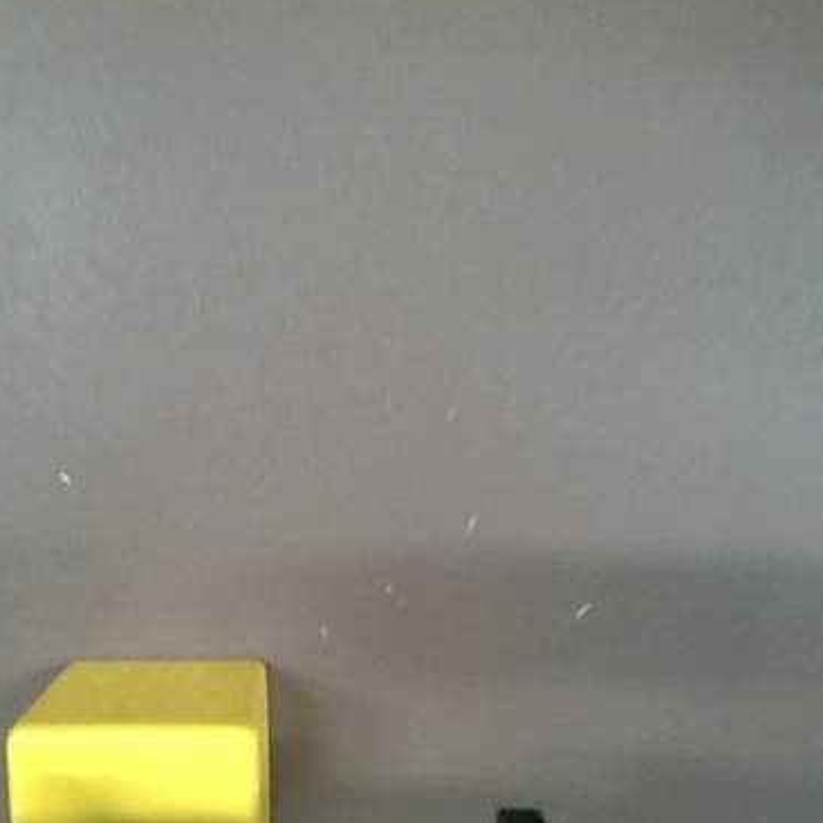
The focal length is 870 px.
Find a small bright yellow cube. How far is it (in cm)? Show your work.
Position in the image: (137, 806)
Endpoints: (10, 810), (270, 810)
Apparent size = 270 − 10 = 260 px
Actual size ≈ 5.3 cm
Depth = focal length × actual size / apparent size = 870 × 5.3 / 260 = 17.7 cm
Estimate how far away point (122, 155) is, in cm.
20.3
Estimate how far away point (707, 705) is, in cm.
21.9
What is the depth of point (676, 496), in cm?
21.2
